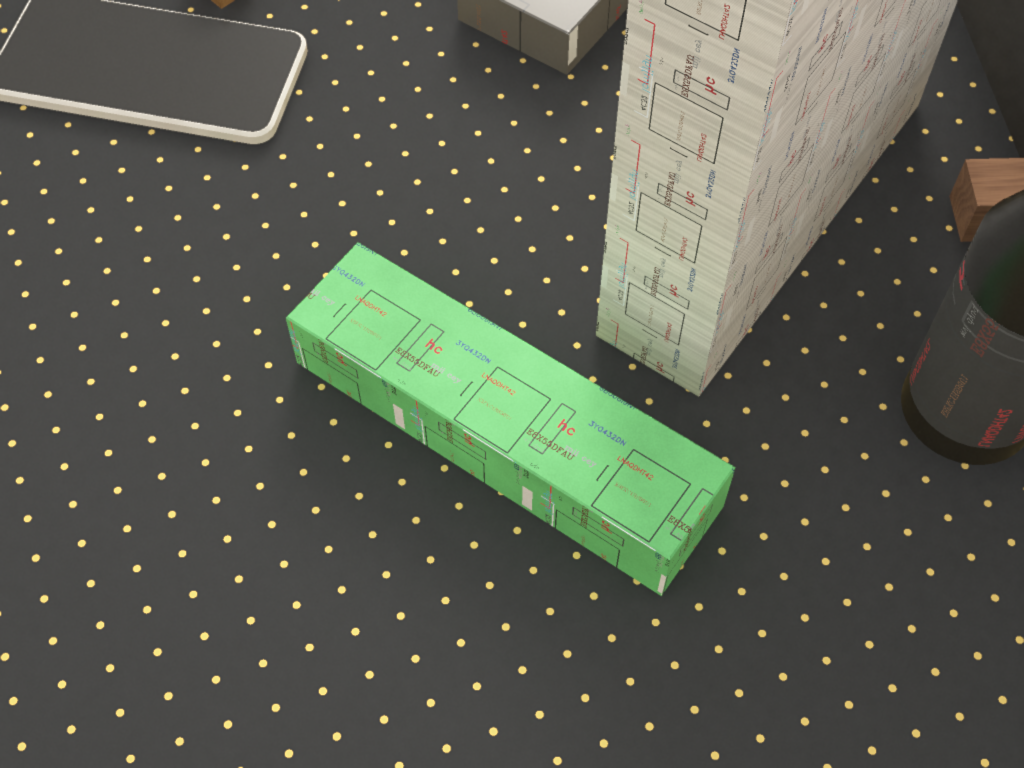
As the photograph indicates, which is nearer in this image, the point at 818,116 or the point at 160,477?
the point at 818,116

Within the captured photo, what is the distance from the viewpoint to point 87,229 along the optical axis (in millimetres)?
637

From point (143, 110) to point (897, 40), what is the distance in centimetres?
35.3

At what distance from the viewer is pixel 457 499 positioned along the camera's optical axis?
56.5 centimetres

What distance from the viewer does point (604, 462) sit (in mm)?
532

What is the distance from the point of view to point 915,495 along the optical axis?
1.858ft

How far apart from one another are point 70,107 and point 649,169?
323 mm

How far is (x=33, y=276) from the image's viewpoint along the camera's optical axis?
623 millimetres

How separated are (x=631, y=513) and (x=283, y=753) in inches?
6.26

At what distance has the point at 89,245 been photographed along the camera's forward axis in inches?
24.87

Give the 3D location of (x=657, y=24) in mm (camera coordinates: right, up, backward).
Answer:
(46, 115, -435)

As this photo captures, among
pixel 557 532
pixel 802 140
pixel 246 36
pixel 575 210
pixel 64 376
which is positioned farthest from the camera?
pixel 246 36

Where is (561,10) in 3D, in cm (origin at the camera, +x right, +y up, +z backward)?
(2.4, 18.3, -66.9)

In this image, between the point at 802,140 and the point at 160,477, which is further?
the point at 160,477

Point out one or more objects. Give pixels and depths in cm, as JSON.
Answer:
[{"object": "box", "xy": [511, 416], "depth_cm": 54.3}]

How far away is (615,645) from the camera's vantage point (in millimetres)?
533

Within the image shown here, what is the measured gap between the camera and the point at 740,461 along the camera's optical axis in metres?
0.574

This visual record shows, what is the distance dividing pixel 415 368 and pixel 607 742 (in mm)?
165
